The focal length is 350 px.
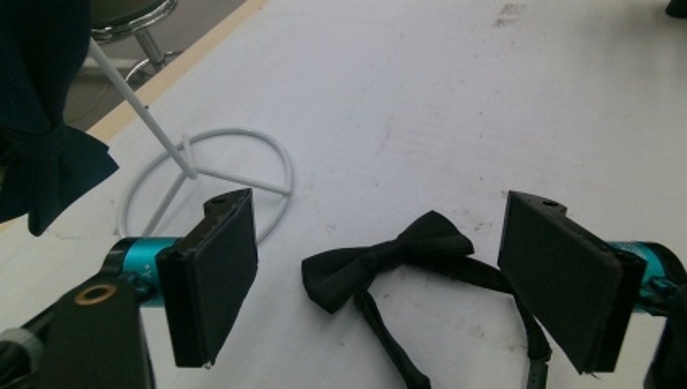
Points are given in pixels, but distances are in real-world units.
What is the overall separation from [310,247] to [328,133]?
0.351 ft

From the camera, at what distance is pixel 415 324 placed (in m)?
0.196

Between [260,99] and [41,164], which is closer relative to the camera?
[41,164]

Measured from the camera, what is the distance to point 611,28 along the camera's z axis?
0.336 meters

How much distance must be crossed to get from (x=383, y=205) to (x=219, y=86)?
0.727ft

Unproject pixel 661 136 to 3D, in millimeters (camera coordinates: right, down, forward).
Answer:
(230, -42, 252)

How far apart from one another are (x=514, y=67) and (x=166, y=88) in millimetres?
354

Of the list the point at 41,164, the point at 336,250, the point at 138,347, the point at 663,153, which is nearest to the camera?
the point at 138,347

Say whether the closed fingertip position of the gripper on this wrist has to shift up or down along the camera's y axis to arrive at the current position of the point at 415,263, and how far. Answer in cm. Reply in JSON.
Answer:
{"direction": "down", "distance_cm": 3.4}

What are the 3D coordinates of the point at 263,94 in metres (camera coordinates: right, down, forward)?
(-0.078, -0.096, 0.339)

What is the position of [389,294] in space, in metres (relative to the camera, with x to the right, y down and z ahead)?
(0.027, 0.059, 0.209)

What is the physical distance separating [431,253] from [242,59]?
0.995 feet

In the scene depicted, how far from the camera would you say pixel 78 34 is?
0.359 feet

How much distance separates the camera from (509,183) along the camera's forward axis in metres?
0.245

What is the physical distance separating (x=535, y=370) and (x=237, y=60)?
1.234 ft

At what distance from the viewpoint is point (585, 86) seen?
29.3 cm

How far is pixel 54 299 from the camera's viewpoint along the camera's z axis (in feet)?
0.770

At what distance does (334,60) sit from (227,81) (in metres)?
0.112

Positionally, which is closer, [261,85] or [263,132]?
[263,132]

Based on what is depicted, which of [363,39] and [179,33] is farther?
[179,33]

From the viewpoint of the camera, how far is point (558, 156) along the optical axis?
0.833 ft

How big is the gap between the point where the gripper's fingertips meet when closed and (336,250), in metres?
0.111

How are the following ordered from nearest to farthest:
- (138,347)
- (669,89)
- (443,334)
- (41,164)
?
(138,347) → (41,164) → (443,334) → (669,89)

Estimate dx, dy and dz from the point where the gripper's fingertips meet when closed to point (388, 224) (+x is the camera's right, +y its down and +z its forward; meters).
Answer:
(0.020, 0.013, 0.124)

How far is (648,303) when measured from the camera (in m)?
0.069

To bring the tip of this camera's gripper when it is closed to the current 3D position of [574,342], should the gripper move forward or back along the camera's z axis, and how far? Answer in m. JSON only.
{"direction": "back", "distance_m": 0.040}

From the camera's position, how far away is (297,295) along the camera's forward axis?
0.706ft
